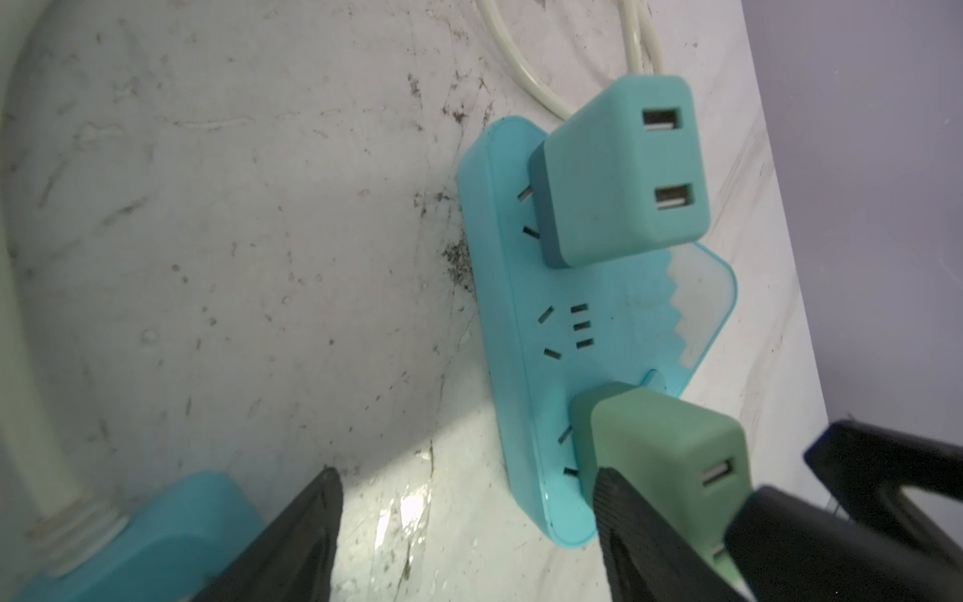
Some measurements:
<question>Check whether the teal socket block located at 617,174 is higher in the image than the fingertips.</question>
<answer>yes</answer>
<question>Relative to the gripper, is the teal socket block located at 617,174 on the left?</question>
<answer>no</answer>
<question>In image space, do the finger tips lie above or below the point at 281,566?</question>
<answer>above</answer>
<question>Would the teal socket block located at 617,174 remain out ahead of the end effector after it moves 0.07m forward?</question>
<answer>no</answer>
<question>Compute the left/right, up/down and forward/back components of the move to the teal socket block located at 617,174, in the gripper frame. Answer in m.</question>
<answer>right 0.037m, up 0.075m, forward 0.027m</answer>
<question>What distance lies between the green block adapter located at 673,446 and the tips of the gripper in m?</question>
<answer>about 0.055m</answer>
